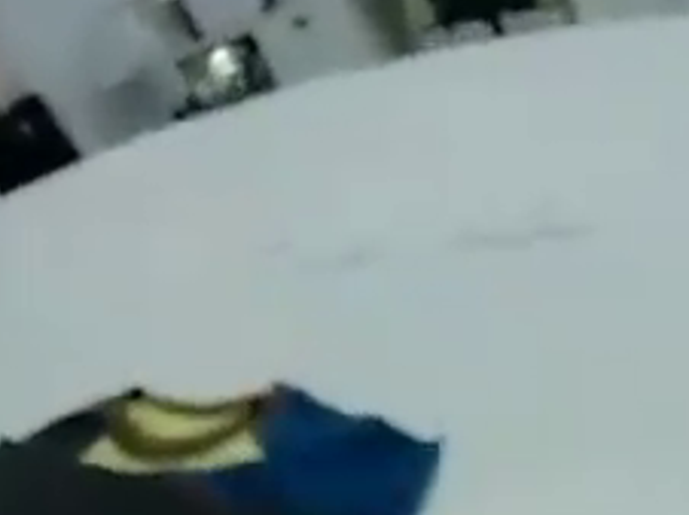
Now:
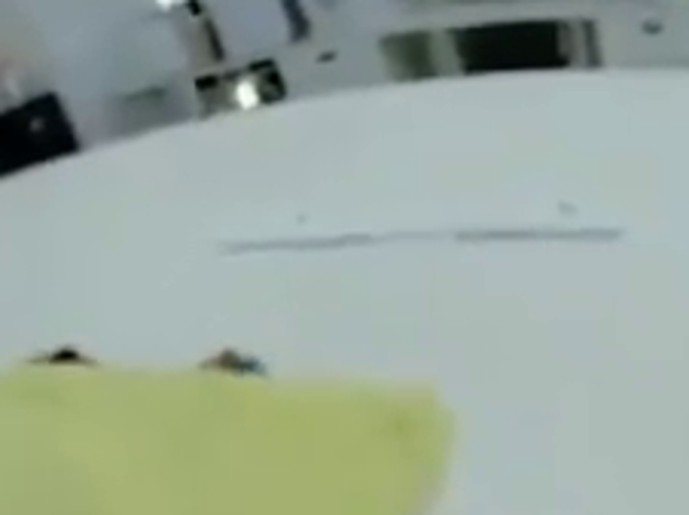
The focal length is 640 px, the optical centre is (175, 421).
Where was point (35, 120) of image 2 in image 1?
[23, 124]
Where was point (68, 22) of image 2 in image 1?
[38, 22]
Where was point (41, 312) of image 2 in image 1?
[88, 345]
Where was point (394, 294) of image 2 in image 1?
[406, 308]
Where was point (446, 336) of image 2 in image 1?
[454, 348]
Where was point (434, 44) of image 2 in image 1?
out of view
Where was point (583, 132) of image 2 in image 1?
[559, 107]
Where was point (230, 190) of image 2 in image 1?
[238, 200]
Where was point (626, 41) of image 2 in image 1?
out of view
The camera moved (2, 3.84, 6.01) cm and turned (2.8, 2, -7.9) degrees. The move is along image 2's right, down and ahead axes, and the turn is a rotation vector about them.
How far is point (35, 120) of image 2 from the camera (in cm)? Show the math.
Match in image 1: (23, 124)
Lens distortion: too large to triangulate
Depth ≈ 244.5 cm
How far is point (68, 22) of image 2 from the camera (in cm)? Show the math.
Match in image 1: (38, 22)
Lens distortion: too large to triangulate
Depth ≈ 246.3 cm
